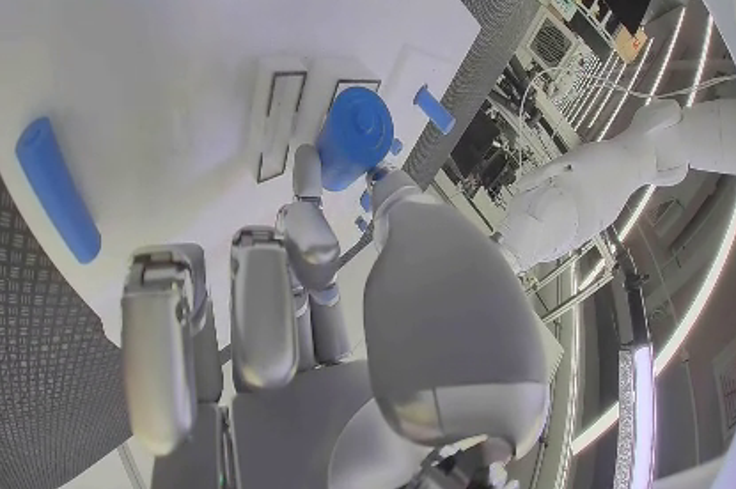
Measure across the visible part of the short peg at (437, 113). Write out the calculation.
Physical span ≈ 4.6 cm
Edge pixels: (417, 91), (451, 129)
Apparent span = √((451 − 417)² + (129 − 91)²) = 51 px
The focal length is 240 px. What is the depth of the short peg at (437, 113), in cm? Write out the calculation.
Distance from the camera = focal length × physical span ÷ apparent span = 240 × 4.6 ÷ 51 = 21.6 cm
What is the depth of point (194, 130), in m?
0.090
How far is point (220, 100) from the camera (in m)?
0.091
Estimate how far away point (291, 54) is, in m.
0.102
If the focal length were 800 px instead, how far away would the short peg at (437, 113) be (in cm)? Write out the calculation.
Distance from the camera = focal length × physical span ÷ apparent span = 800 × 4.6 ÷ 51 = 72.2 cm
